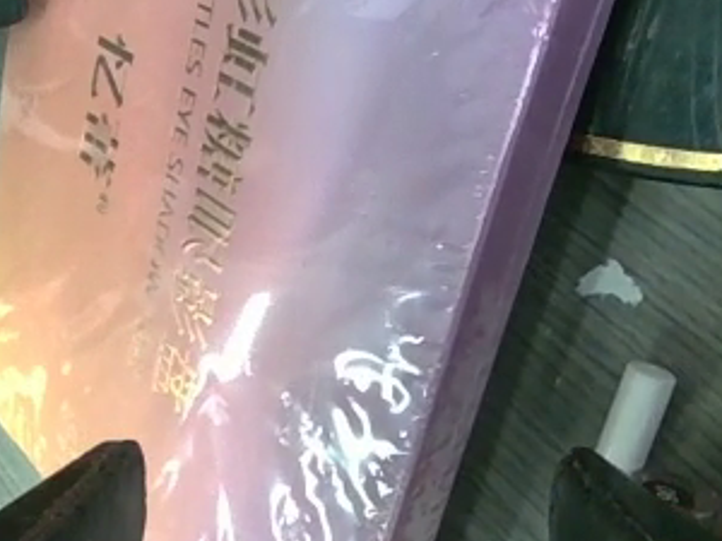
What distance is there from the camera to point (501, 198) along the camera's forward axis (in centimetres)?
13.7

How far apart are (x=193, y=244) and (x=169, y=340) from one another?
2.0cm

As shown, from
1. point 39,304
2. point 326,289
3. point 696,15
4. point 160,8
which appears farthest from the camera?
point 39,304

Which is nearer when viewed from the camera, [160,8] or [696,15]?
[696,15]

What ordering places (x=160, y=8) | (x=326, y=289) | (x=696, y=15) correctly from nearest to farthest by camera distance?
(x=696, y=15) → (x=326, y=289) → (x=160, y=8)

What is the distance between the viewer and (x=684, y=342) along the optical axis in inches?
6.10

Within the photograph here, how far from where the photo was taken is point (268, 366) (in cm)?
17.2

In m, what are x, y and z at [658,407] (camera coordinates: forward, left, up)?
(0.153, -0.044, -0.020)

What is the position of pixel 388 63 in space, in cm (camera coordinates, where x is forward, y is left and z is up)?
(14.9, -0.4, 2.9)

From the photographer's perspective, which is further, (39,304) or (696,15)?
(39,304)

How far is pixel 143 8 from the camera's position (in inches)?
7.77

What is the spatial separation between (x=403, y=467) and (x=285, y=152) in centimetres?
5.3

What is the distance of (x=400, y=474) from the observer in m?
0.151

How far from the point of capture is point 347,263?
6.17 inches

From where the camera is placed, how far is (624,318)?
0.161m

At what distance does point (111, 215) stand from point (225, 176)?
40 mm

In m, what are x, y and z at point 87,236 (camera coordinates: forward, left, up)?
(0.218, 0.057, 0.007)

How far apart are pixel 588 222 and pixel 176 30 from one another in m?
0.081

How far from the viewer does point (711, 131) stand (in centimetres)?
13.2

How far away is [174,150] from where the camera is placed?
192 millimetres

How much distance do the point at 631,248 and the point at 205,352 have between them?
76 mm

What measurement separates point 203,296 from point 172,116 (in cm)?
3.4
